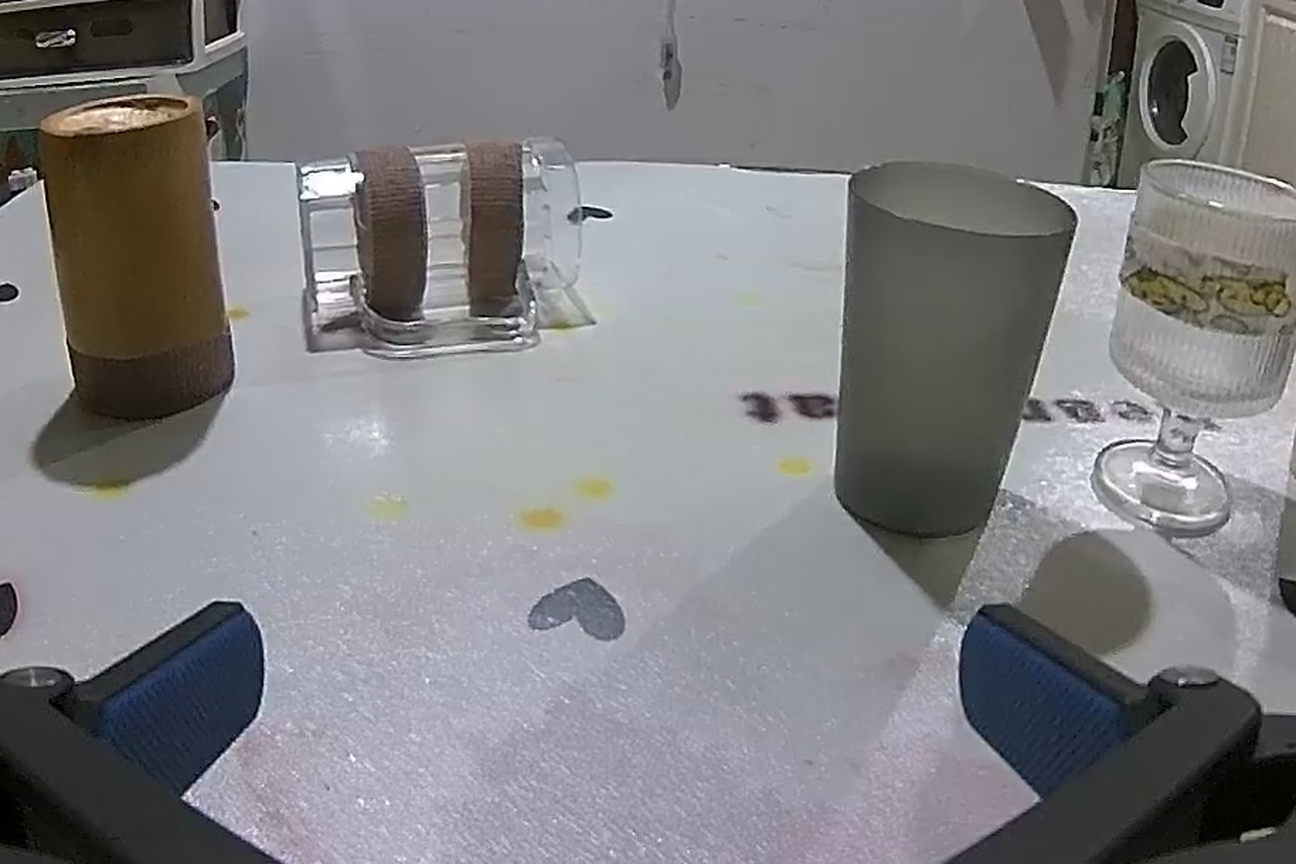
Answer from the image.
Is the grey tumbler lost if only the right half of the frame is kept?
Options: no | yes
=> no
Which half of the photo should I crop off to remove the grey tumbler, left or right?
Options: left | right
=> right
Right or left: which direction should I push the washing machine located at (1183, 109) to widen its gap from the photo's centre line?
Options: right | left
=> right
